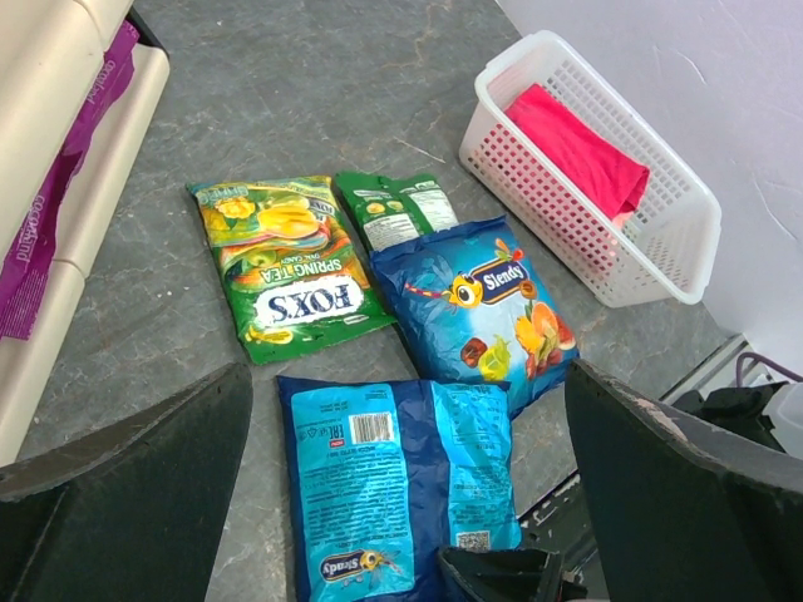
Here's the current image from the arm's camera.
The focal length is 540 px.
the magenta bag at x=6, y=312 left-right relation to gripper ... left
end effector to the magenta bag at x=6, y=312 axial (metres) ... 0.11
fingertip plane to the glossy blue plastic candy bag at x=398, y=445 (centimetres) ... 9
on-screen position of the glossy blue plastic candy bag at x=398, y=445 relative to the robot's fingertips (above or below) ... below
